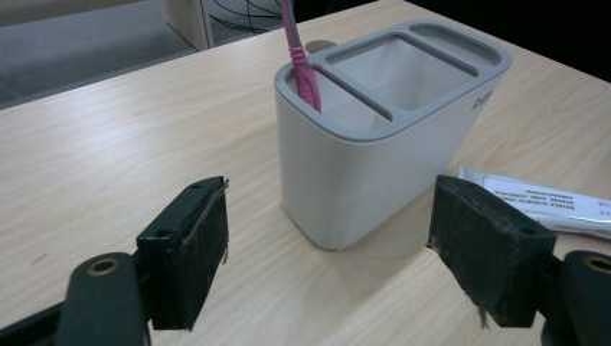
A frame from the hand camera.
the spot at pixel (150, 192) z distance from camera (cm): 25.2
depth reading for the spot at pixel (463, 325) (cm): 19.6
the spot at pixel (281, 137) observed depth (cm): 18.4
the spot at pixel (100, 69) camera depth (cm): 148.6
